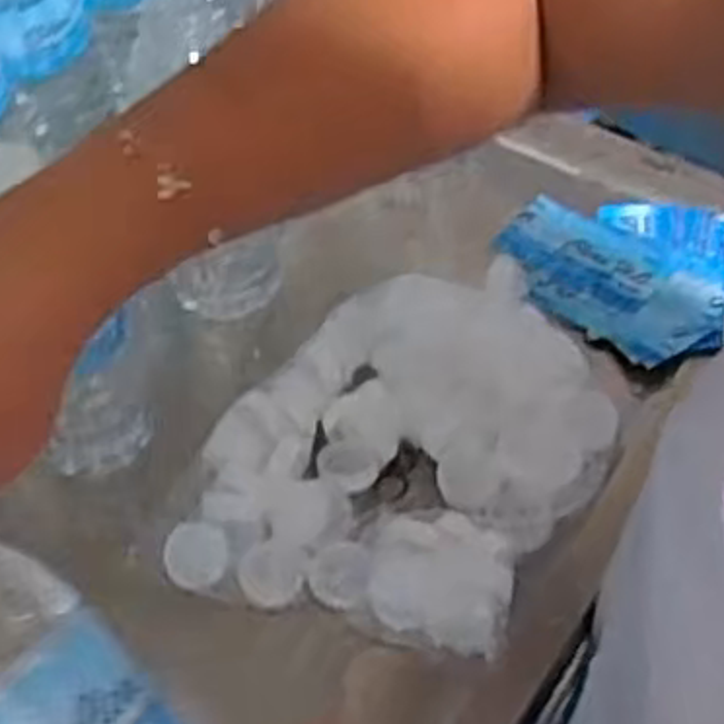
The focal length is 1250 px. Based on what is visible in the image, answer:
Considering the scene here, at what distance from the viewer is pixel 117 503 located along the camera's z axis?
63.8 centimetres

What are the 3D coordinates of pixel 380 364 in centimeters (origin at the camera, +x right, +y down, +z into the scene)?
(1.0, 0.2, 66.8)

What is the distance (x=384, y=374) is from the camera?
661 millimetres

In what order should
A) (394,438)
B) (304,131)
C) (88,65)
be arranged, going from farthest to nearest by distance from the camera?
(88,65) → (394,438) → (304,131)

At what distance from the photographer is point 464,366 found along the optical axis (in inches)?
25.51

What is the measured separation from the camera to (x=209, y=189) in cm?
36.6

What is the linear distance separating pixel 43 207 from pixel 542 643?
1.144ft

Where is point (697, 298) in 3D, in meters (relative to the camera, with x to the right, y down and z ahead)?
(0.186, -0.035, 0.691)

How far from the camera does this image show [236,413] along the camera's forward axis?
642 millimetres

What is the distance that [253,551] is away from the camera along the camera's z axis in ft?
2.025

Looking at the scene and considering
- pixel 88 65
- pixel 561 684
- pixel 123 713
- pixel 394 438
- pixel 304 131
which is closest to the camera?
pixel 123 713

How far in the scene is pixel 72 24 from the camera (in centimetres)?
67.2

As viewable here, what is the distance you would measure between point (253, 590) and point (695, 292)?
11.54 inches

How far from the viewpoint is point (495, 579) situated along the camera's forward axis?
58.1cm

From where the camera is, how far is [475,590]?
580 millimetres

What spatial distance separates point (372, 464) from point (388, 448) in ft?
0.050

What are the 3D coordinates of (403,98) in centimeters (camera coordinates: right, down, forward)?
(1.4, -8.3, 40.5)

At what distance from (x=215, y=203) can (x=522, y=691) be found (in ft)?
1.016

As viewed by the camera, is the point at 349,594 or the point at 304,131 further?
the point at 349,594

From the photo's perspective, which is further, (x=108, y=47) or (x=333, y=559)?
(x=108, y=47)

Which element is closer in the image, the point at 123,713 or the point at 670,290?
the point at 123,713

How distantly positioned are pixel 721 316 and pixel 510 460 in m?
0.155

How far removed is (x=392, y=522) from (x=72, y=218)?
0.294 metres
